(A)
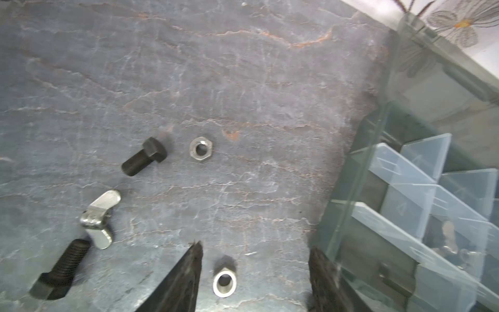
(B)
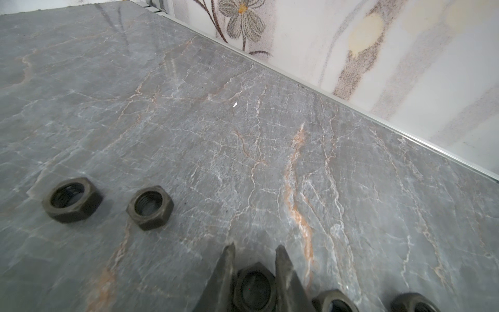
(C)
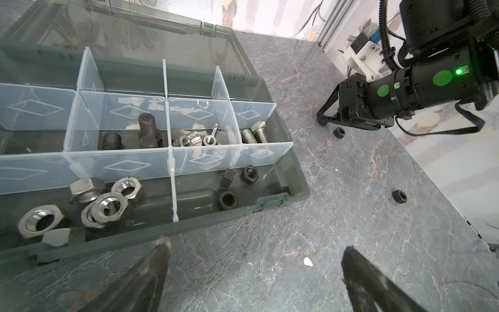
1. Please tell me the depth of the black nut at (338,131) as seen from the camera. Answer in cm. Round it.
approx. 36 cm
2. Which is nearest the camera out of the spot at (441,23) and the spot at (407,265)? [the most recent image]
the spot at (441,23)
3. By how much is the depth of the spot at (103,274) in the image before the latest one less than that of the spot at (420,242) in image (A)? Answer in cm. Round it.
8 cm
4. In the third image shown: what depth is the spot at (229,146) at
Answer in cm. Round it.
approx. 19 cm
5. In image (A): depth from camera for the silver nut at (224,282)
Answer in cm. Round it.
approx. 18 cm
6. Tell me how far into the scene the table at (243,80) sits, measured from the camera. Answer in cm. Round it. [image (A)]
approx. 23 cm
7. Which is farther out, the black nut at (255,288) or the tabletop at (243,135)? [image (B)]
the tabletop
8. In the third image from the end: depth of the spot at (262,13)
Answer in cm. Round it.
approx. 25 cm
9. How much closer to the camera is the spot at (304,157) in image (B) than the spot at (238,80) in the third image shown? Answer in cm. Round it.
12 cm
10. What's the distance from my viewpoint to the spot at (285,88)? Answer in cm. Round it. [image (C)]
approx. 39 cm
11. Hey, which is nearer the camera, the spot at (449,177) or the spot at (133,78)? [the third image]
the spot at (133,78)
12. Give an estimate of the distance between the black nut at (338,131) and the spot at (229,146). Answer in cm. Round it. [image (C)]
approx. 27 cm
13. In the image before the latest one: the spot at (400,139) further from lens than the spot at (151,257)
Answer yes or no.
yes
